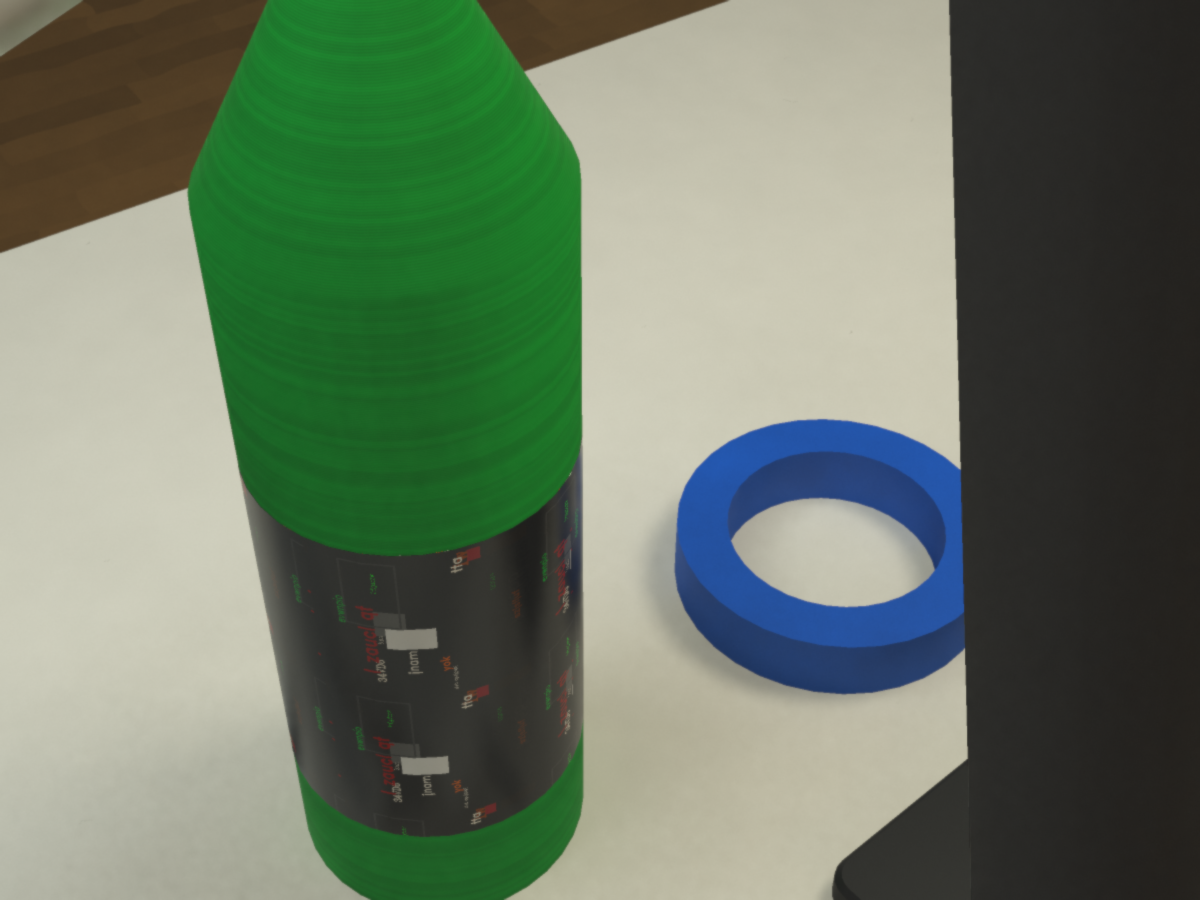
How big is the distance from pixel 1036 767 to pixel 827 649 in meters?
0.360

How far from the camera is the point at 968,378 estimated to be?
17.8 cm

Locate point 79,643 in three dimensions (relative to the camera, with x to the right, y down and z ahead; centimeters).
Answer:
(-17.9, 6.6, 58.8)

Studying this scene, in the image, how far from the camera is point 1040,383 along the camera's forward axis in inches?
6.52

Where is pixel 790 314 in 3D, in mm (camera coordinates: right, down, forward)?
(80, -57, 723)

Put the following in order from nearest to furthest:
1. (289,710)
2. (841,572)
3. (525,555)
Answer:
(525,555) → (289,710) → (841,572)

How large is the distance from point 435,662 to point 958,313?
0.911ft

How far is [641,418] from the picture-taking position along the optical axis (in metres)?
0.674

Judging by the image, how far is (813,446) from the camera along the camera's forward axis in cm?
62.7

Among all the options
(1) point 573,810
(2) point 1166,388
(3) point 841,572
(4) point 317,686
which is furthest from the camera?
(3) point 841,572

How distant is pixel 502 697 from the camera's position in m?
0.452

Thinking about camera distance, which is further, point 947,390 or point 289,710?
point 947,390

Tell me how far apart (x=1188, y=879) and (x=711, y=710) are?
36.8 cm

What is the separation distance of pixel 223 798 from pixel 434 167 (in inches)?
10.60

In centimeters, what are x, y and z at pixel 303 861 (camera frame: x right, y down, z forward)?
(-9.1, 12.6, 52.4)

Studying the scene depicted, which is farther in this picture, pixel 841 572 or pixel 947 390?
pixel 947 390

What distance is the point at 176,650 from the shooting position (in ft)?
1.922

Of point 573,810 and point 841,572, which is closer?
point 573,810

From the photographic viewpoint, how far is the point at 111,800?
0.540 meters

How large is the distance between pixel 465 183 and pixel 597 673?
0.263 metres

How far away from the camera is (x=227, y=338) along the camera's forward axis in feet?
1.256

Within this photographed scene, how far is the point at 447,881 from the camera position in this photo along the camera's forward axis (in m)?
0.500

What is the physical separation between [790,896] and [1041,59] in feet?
1.338
